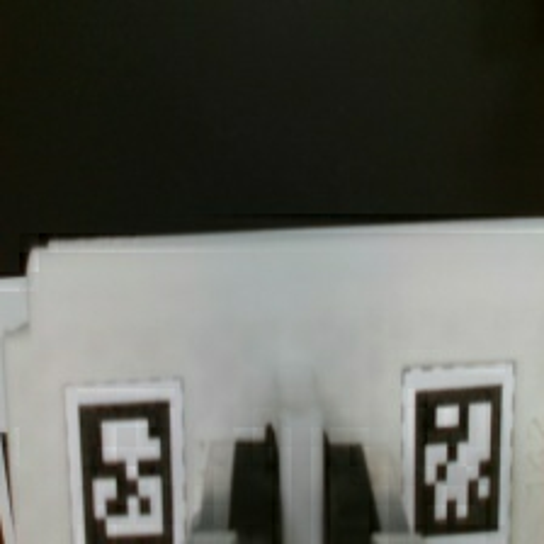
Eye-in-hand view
(1) The spot at (241, 290): less than 20 centimeters from camera?
Solution: yes
(2) The spot at (414, 258): less than 7.3 centimeters from camera?
Solution: no
(3) The spot at (428, 278): less than 6 centimeters from camera?
Solution: no
